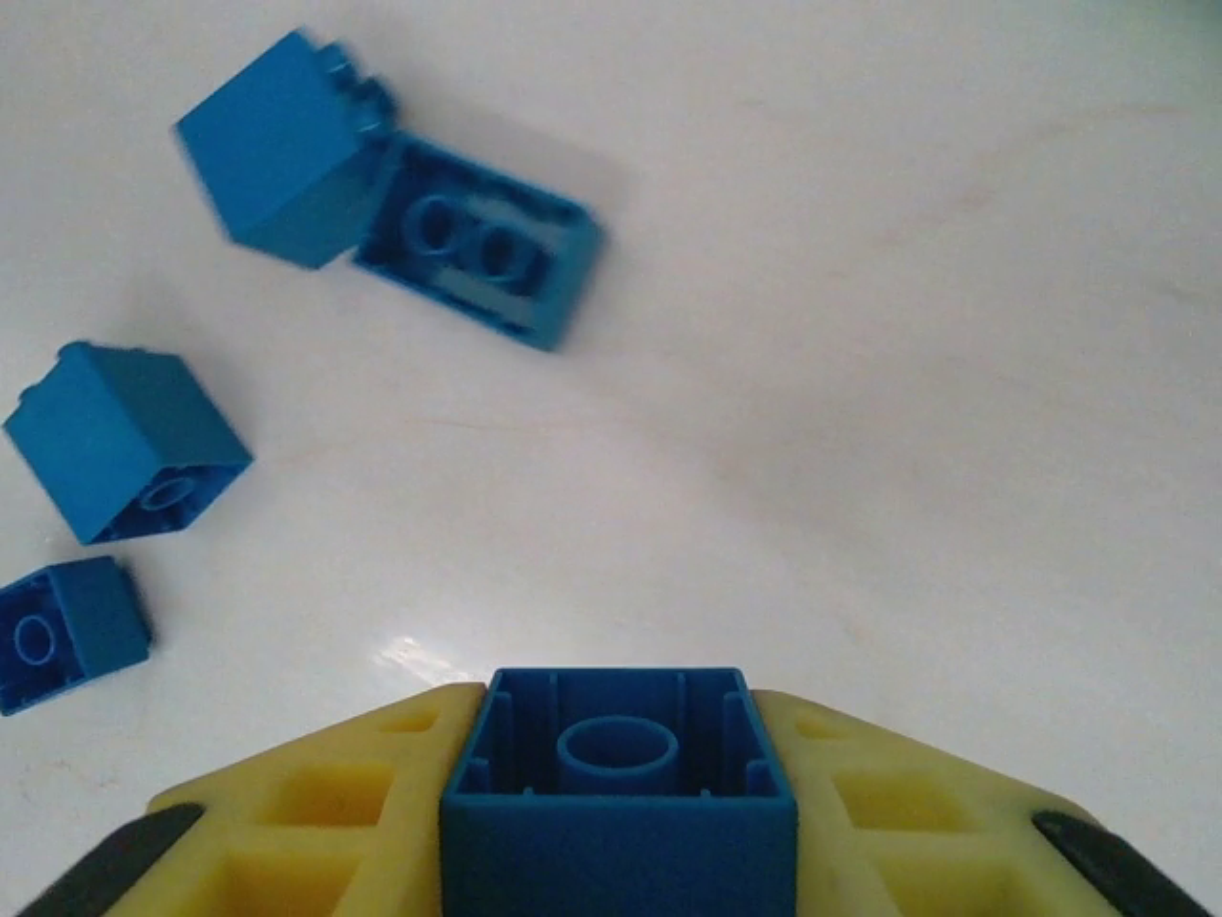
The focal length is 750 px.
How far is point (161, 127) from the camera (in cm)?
20.7
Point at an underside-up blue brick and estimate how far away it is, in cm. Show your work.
Position in the image: (121, 434)
Endpoints: (60, 353), (185, 526)
Span in the image = √((185 - 60)² + (526 - 353)²) = 213 px
True span ≈ 5.4 cm
Distance = focal length × true span / span in the image = 750 × 5.4 / 213 = 19.0 cm
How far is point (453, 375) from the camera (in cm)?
18.8
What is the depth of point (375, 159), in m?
0.164
